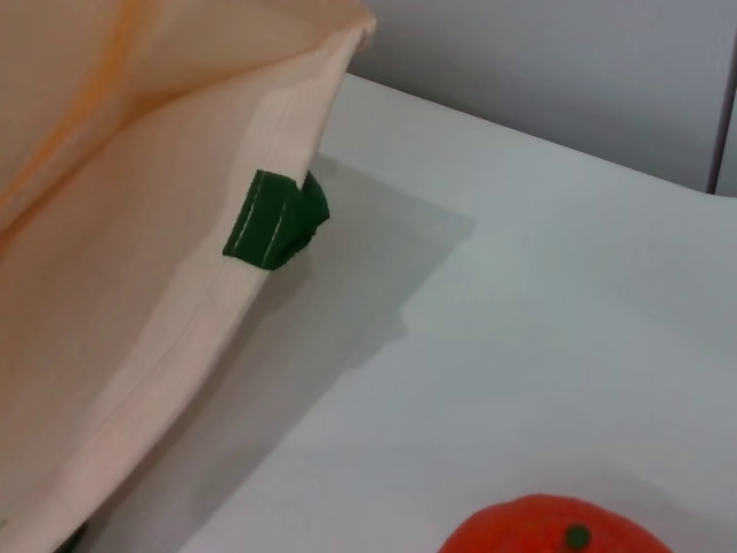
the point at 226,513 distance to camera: 275 mm.
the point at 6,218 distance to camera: 396 mm.
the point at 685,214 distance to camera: 324 mm.
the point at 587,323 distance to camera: 297 mm.
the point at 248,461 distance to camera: 290 mm.
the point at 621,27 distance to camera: 357 mm.
